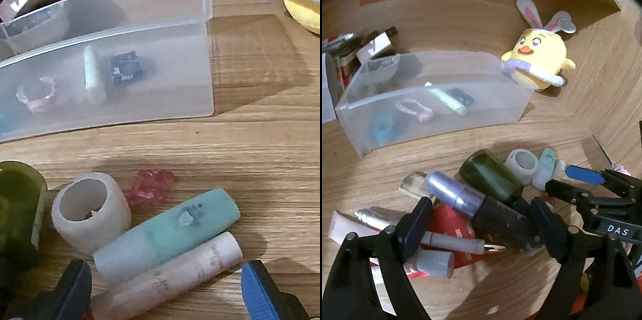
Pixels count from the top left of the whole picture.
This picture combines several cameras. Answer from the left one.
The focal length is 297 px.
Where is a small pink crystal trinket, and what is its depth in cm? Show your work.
Pixel: (153, 187)
Opposite edges: (128, 189), (173, 188)
Size in pixels = sqrt((173 - 128)^2 + (189 - 188)^2) = 45 px
Real size: about 2.6 cm
Depth = focal length * real size / size in pixels = 297 * 2.6 / 45 = 17.2 cm
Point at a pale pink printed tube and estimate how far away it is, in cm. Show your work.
Pixel: (165, 283)
Opposite edges: (150, 269), (165, 301)
Size in pixels = sqrt((165 - 150)^2 + (301 - 269)^2) = 35 px
Real size: about 1.5 cm
Depth = focal length * real size / size in pixels = 297 * 1.5 / 35 = 12.7 cm
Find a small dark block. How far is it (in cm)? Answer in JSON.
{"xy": [127, 69], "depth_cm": 17.2}
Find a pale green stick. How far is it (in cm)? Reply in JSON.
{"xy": [93, 77], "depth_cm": 17.9}
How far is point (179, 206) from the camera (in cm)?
14.1
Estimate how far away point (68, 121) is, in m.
0.21
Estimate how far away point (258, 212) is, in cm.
14.4
